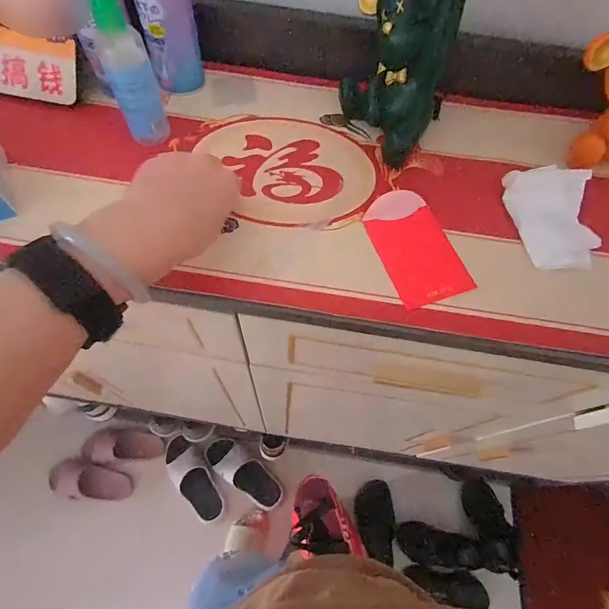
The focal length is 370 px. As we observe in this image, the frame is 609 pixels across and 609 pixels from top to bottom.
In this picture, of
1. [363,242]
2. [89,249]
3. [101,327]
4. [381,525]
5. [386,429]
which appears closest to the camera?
[89,249]

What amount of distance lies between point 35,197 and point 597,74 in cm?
54.9

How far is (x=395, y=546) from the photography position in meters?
1.091

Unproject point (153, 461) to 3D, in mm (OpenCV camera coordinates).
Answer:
(-479, 498, 1185)

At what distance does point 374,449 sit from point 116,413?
2.491 feet

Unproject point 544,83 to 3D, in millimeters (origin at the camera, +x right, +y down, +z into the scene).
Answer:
(247, -227, 386)

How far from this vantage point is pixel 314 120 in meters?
0.412

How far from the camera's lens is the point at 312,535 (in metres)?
0.944

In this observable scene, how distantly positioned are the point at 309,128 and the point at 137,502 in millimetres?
1226

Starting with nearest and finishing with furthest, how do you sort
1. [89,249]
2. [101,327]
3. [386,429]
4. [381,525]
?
[89,249] → [101,327] → [386,429] → [381,525]

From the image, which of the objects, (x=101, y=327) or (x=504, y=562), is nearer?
(x=101, y=327)

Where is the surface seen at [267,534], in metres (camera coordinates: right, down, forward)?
(-0.109, 0.676, 1.100)

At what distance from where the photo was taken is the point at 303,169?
0.378 meters

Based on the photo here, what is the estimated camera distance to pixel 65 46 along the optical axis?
0.372 m

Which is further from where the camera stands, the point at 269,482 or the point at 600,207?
the point at 269,482

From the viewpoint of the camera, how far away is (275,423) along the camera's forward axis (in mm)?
993

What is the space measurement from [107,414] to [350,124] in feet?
3.554

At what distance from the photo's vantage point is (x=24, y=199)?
361 millimetres

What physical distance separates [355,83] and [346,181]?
107 mm

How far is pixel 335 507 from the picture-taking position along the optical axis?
3.211 ft

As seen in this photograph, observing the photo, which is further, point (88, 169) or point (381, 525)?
point (381, 525)

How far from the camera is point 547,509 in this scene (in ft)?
3.724

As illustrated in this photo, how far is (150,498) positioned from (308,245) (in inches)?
45.74
